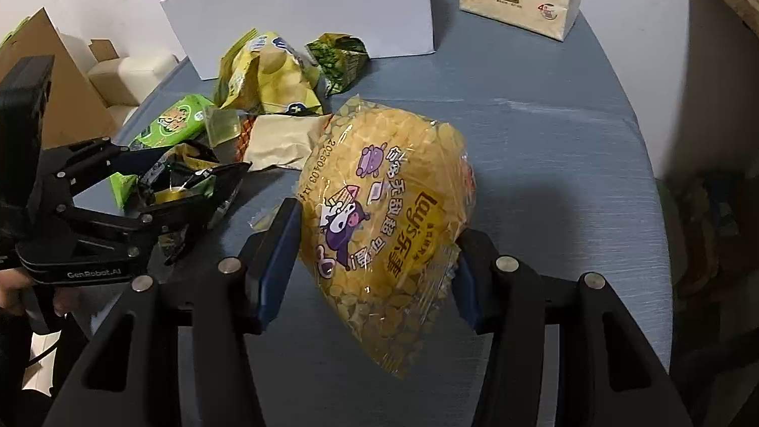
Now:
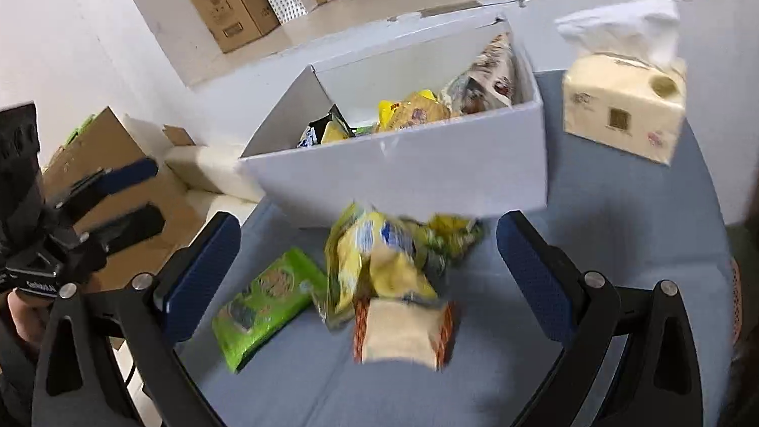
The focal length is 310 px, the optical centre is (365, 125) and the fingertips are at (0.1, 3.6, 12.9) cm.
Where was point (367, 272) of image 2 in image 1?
[255, 75]
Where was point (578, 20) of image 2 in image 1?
out of view
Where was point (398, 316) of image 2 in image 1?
[281, 123]
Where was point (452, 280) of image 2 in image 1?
[337, 102]
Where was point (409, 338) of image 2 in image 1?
[289, 138]
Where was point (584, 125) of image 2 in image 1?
[478, 0]
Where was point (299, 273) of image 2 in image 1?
[195, 107]
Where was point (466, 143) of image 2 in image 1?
out of view
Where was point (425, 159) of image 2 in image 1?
out of view
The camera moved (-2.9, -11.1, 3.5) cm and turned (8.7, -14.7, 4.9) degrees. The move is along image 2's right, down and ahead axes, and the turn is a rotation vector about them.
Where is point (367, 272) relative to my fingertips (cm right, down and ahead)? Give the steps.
Same point in image 1: (255, 75)
Lens distortion: too large to triangulate
Depth ≈ 21.7 cm
Right of the camera ≈ 0.2 cm
Down from the camera ≈ 11.1 cm
From the fingertips = (right, down, depth) - fingertips = (0.2, 11.1, 21.7) - (0.1, 3.6, 12.9) = (0.1, 7.5, 8.8) cm
Would closing now pinch that exact spot? no
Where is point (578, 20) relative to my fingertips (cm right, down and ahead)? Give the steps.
Same point in image 1: out of view, so can't triangulate
Depth ≈ 22.7 cm
Right of the camera ≈ 20.0 cm
Down from the camera ≈ -9.8 cm
From the fingertips = (right, down, depth) - fingertips = (20.0, -9.8, 22.7) - (0.1, 3.6, 12.9) = (19.9, -13.4, 9.8) cm
Would closing now pinch that exact spot? no
